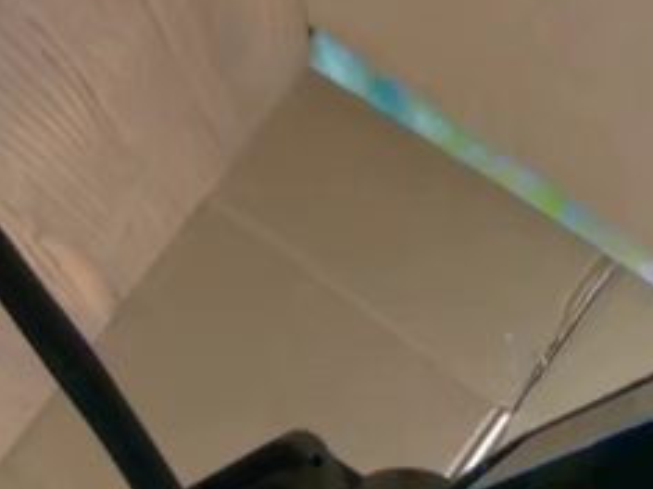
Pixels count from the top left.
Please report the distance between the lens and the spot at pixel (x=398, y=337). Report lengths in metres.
Seen from the camera, the spot at pixel (x=398, y=337) lies at a depth of 1.040 metres.

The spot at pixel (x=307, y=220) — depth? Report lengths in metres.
In this image, the depth of the spot at pixel (x=307, y=220) is roughly 1.094 metres.

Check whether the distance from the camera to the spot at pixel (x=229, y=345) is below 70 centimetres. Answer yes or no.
No.

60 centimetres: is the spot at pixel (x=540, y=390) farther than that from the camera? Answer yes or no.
Yes.

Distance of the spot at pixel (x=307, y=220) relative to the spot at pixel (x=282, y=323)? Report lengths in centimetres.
A string stretched from the spot at pixel (x=282, y=323) to the spot at pixel (x=307, y=220) would measure 12.9 centimetres.

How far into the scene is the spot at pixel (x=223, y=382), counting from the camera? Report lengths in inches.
The depth of the spot at pixel (x=223, y=382) is 41.1 inches.

